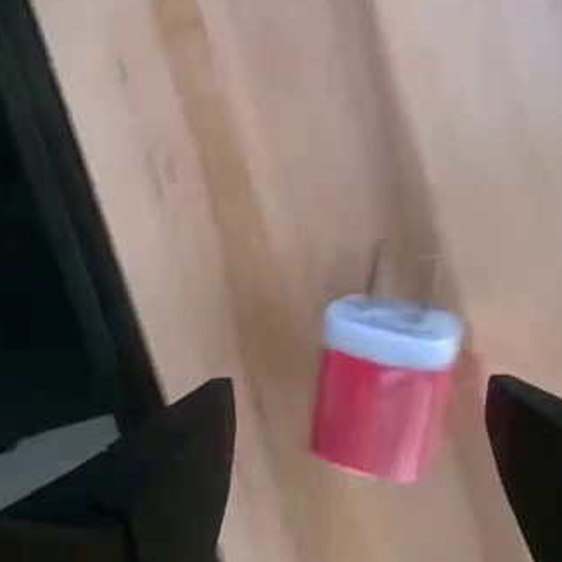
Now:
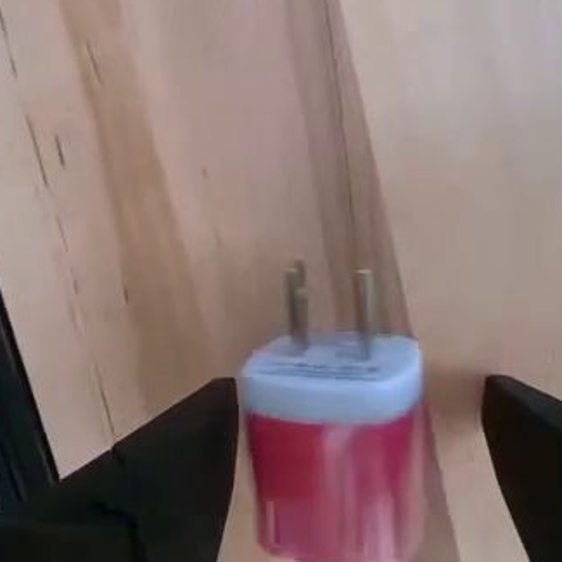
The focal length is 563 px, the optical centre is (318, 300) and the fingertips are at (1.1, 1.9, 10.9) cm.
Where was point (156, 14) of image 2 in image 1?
[243, 63]
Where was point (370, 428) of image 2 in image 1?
[416, 374]
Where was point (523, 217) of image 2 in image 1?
[542, 197]
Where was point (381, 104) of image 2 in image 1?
[426, 123]
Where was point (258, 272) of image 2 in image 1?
[333, 257]
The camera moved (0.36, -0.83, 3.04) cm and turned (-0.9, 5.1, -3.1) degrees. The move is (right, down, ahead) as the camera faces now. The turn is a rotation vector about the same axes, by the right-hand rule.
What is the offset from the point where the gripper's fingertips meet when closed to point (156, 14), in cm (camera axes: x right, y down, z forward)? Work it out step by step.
Match in image 1: (243, 63)
Lens distortion: small
With the camera's turn undone = (243, 63) rotated by (0.9, -5.1, 3.1) degrees = (204, 44)
Parallax in x = 204 − 156 = 48 px
Pixels from centre = 204 − 318 = -114 px
Depth = (focal length × move right − pixels from centre × move ahead) ÷ parallax = (563 × 0.36 − (-114) × 3.04) ÷ 48 = (202.68 − (-346.56)) ÷ 48 = 549.24 ÷ 48 = 11.4 cm
Right of the camera = (x − centre x) × depth ÷ focal length = (156 − 318) × 11.4 ÷ 563 = -3.3 cm
Down from the camera = (y − centre y) × depth ÷ focal length = (14 − 300) × 11.4 ÷ 563 = -5.8 cm
From the fingertips = (right, down, depth) − fingertips = (-3.3, -5.8, 11.4) − (1.1, 1.9, 10.9) = (-4.4, -7.7, 0.5) cm
Would closing now pinch that exact spot? no
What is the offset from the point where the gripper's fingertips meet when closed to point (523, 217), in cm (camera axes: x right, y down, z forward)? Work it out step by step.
Match in image 1: (542, 197)
Lens distortion: small
With the camera's turn undone = (542, 197) rotated by (0.9, -5.1, 3.1) degrees = (492, 202)
Parallax in x = 492 − 523 = -31 px
Pixels from centre = 492 − 318 = 174 px
Depth = (focal length × move right − pixels from centre × move ahead) ÷ parallax = (563 × 0.36 − 174 × 3.04) ÷ (-31) = (202.68 − 528.96) ÷ (-31) = -326.28 ÷ (-31) = 10.5 cm
Right of the camera = (x − centre x) × depth ÷ focal length = (523 − 318) × 10.5 ÷ 563 = 3.8 cm
Down from the camera = (y − centre y) × depth ÷ focal length = (217 − 300) × 10.5 ÷ 563 = -1.5 cm
From the fingertips = (right, down, depth) − fingertips = (3.8, -1.5, 10.5) − (1.1, 1.9, 10.9) = (2.7, -3.4, -0.4) cm
Would closing now pinch that exact spot? no
